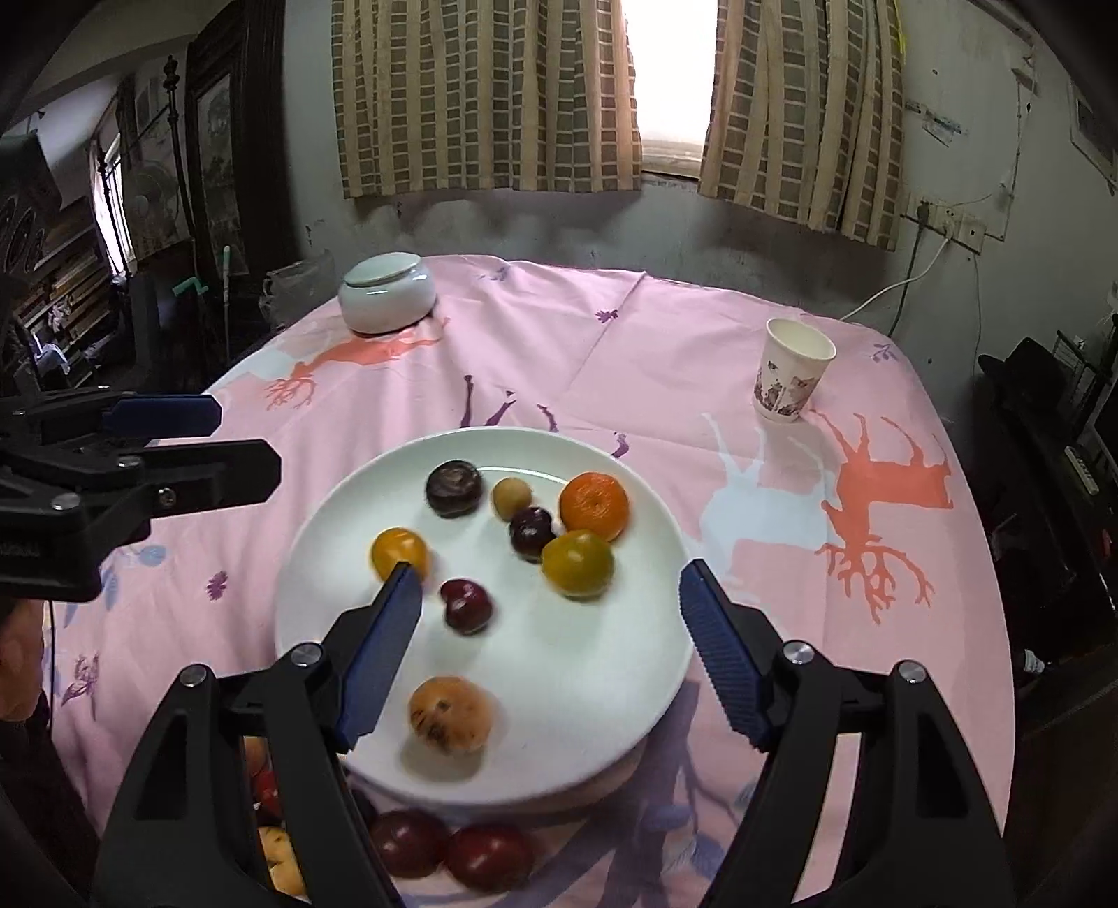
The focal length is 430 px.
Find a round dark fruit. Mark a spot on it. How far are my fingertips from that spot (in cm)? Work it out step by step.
Where the fingertips would meet: at (557, 575), depth ~ 12.9 cm
Round dark fruit: at (452, 483), depth ~ 29.5 cm
Forward = object depth - fingertip depth = 29.5 - 12.9 = 16.6 cm
Right of the fingertips ~ -7.2 cm
Down from the fingertips ~ -1.8 cm
Distance = sqrt(forward**2 + right**2 + down**2) = sqrt(16.6**2 + (-7.2)**2 + (-1.8)**2) = 18.2 cm
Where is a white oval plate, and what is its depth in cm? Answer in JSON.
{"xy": [580, 682], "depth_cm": 21.5}
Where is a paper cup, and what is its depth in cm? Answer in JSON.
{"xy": [797, 354], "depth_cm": 31.8}
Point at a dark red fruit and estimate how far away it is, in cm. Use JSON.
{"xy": [467, 600], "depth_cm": 22.8}
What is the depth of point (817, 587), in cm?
24.3
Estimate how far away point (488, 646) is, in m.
0.23
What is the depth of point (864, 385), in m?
0.41
